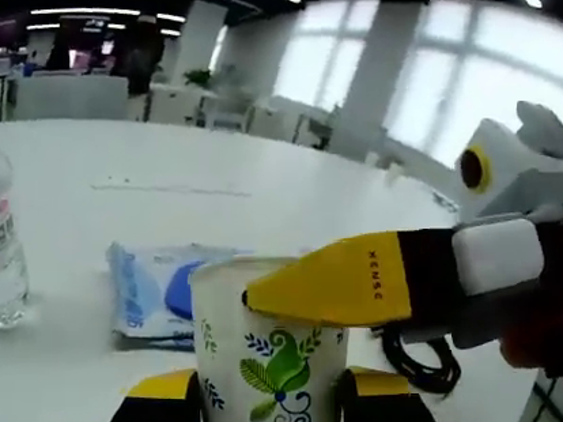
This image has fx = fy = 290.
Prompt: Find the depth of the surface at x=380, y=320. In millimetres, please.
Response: About 75 millimetres.

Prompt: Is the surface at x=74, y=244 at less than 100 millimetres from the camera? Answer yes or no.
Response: No.

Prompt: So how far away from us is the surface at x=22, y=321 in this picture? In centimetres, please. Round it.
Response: About 15 centimetres.

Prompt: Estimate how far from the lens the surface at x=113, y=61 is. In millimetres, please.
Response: About 1986 millimetres.

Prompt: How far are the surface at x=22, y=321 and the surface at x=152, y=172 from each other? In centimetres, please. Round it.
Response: About 40 centimetres.

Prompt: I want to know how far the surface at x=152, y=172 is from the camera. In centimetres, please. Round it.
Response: About 51 centimetres.

